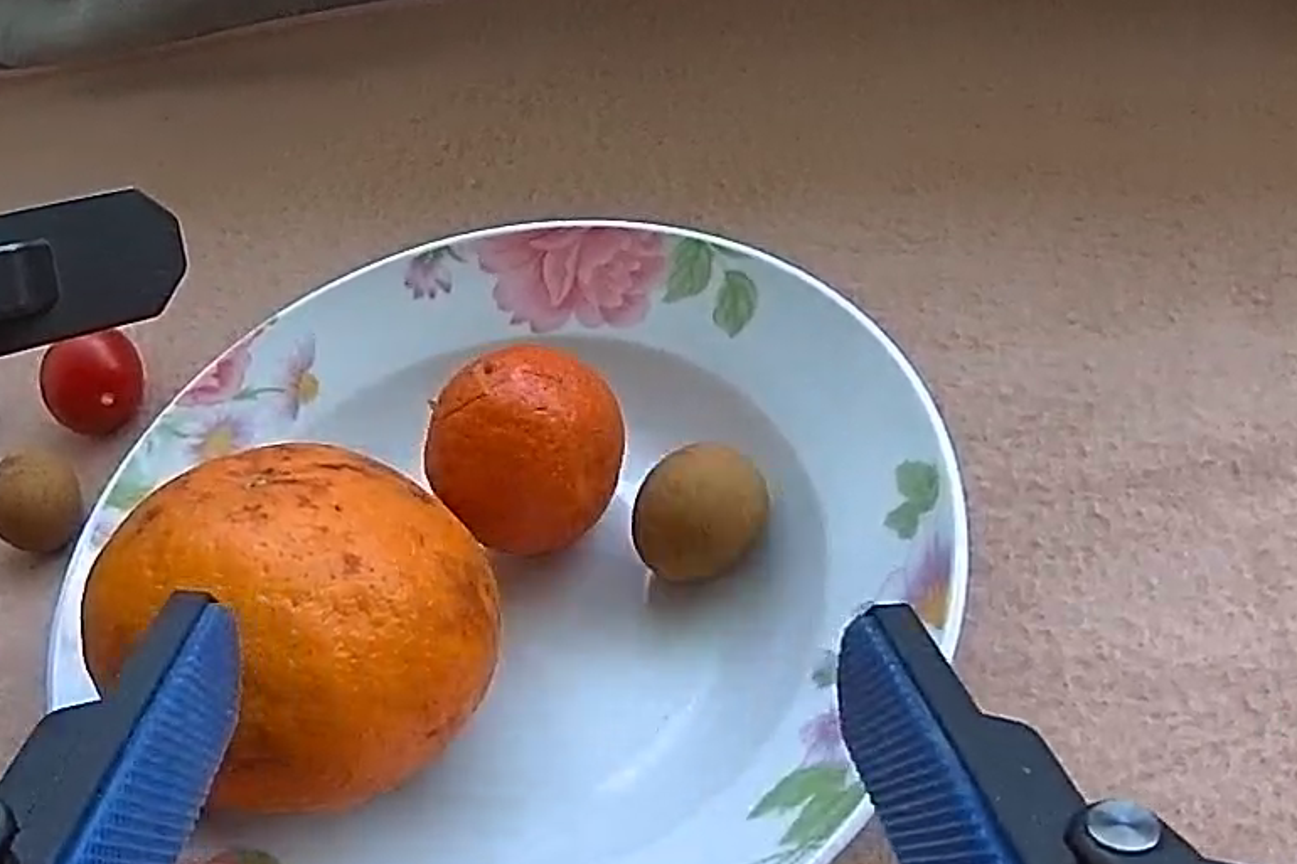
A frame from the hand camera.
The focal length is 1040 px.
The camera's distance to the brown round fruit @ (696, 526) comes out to 19 cm.
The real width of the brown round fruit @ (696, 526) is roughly 3 cm.
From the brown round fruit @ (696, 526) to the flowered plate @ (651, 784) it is 5 cm.
